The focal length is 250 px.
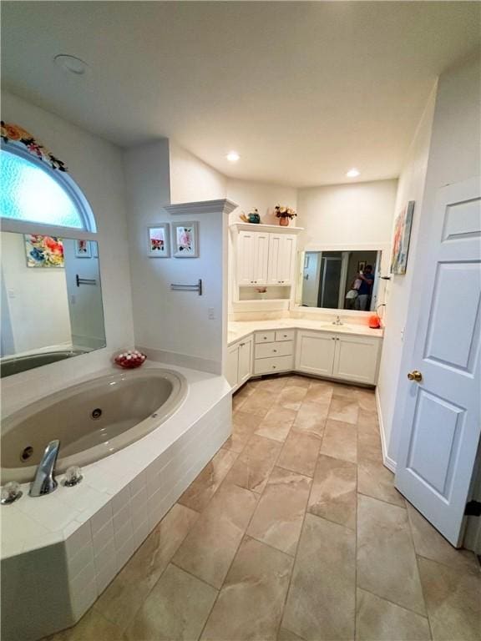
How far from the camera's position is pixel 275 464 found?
2.08 meters

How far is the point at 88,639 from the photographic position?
1.08 metres

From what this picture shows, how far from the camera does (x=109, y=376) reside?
2.39 m

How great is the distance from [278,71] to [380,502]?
2878 mm

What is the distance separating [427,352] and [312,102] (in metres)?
1.90

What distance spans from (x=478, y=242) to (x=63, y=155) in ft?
9.76

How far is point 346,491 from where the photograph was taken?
1840mm

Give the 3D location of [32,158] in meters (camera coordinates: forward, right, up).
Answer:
(1.95, -1.61, 1.26)

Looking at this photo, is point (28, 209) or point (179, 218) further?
point (179, 218)

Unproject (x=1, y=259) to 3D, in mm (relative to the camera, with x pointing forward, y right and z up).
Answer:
(1787, -1697, 429)

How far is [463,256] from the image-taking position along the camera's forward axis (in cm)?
136

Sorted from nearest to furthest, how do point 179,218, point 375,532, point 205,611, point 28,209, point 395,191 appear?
1. point 205,611
2. point 375,532
3. point 28,209
4. point 179,218
5. point 395,191

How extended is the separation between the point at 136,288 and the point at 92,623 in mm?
2464

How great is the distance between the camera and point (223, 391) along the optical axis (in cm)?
229

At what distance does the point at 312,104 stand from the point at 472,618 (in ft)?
10.1

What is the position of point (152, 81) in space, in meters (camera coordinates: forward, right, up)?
(1.61, -0.56, 1.53)

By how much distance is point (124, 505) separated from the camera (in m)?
1.31

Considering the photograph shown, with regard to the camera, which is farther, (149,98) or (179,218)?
(179,218)

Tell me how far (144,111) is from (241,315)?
99.6 inches

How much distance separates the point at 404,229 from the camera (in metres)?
2.10

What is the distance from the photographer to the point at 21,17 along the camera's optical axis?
120 cm

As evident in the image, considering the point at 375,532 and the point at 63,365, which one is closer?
the point at 375,532

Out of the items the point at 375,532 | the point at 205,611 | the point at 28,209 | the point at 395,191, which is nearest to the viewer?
the point at 205,611
